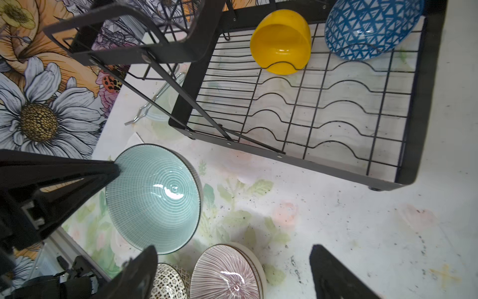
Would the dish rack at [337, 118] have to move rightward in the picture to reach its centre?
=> no
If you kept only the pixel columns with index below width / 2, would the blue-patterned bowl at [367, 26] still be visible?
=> no
